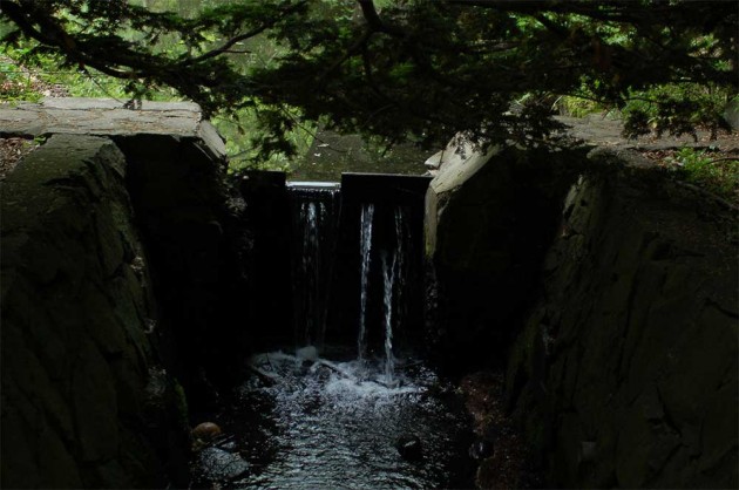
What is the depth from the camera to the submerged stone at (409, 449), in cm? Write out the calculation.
Edge pixels: (409, 433), (409, 461)
Real span across the line of sight ≈ 23.4 cm
Span in pixels = 461 - 433 = 28 px
Focal length ≈ 800 px
Distance from the camera = focal length × real span / span in pixels = 800 × 23.4 / 28 = 668.6 cm
